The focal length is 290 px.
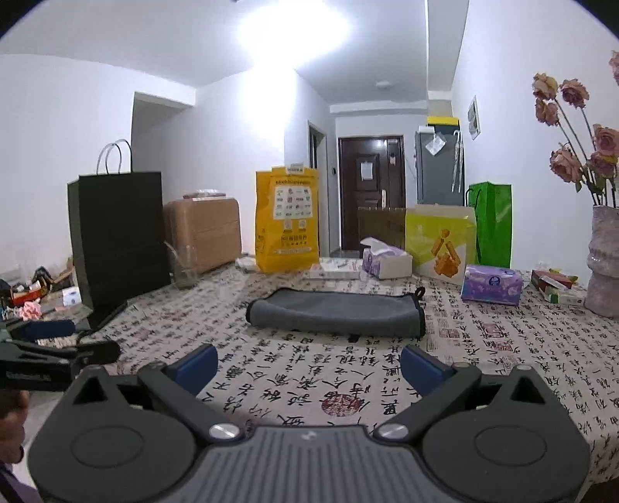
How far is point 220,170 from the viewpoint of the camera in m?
3.24

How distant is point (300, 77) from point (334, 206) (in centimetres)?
228.9

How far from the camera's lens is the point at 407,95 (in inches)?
145.42

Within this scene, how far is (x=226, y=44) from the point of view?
217.5 cm

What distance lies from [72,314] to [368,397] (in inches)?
26.97

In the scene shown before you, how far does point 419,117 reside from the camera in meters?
4.13

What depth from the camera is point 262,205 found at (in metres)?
0.83

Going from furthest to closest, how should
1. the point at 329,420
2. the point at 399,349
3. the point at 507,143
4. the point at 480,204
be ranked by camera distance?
the point at 507,143, the point at 480,204, the point at 399,349, the point at 329,420

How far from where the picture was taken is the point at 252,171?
123.05 inches

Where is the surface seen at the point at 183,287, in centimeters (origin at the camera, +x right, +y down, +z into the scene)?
(-34.2, 2.2, 71.9)

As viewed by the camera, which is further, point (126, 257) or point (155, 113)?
point (155, 113)

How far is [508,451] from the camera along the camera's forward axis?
41mm

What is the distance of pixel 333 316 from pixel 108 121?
3121 millimetres

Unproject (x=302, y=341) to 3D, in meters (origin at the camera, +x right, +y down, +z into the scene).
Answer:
(-0.013, 0.093, 0.427)

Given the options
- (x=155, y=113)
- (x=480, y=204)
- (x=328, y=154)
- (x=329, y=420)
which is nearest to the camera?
(x=329, y=420)

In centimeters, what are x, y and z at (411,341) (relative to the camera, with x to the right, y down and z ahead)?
(15.0, 9.3, 40.8)

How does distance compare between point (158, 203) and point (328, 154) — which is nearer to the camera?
point (158, 203)

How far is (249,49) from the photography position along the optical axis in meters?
2.35

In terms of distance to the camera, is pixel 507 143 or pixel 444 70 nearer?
pixel 507 143

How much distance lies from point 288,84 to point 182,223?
3096 mm

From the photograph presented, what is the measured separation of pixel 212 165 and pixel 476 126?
2967 millimetres

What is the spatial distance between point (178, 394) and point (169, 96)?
3930 millimetres

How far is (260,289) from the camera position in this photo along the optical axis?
2.264 ft
